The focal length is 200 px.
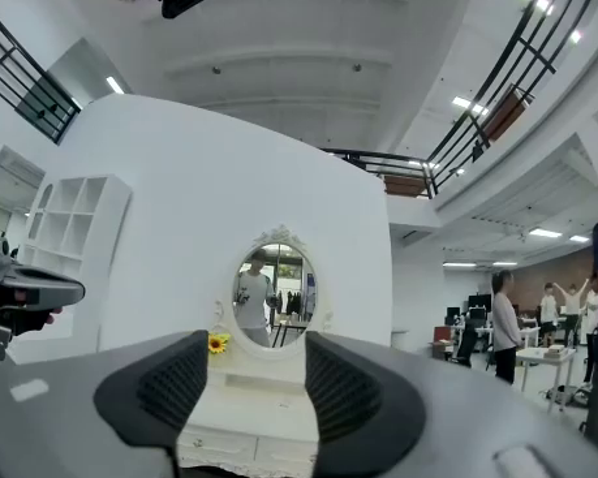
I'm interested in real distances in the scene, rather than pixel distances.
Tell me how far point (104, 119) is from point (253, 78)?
331.5 cm

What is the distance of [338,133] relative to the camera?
5012 mm

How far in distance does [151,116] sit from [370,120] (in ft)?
16.15

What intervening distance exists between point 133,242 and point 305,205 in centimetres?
117.6

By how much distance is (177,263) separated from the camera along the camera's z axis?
1.00 metres

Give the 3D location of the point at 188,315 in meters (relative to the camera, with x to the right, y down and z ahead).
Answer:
(-0.591, 0.432, 0.922)

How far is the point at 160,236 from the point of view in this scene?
1047 mm

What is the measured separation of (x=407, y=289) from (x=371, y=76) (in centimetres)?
434.5

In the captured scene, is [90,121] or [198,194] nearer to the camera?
[198,194]

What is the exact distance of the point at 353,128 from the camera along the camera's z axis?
15.794 feet

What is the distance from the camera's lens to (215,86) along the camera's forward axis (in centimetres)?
360.1

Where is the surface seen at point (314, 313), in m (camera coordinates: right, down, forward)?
(0.088, 0.380, 0.989)

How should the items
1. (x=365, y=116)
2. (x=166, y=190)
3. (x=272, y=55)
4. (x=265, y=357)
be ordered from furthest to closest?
1. (x=365, y=116)
2. (x=272, y=55)
3. (x=166, y=190)
4. (x=265, y=357)

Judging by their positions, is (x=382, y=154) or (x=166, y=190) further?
(x=382, y=154)

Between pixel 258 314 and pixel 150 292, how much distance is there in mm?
678

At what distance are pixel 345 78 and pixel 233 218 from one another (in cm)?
435.0

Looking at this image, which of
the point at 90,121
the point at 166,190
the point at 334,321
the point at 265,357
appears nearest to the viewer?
the point at 265,357

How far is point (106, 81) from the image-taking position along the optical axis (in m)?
2.28

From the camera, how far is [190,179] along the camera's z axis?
118.2 centimetres

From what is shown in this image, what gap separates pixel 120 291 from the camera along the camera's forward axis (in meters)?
0.93

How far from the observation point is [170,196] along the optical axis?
113.5 cm

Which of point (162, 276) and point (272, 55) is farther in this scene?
point (272, 55)

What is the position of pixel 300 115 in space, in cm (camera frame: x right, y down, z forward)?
(14.0, -312.4, 453.1)
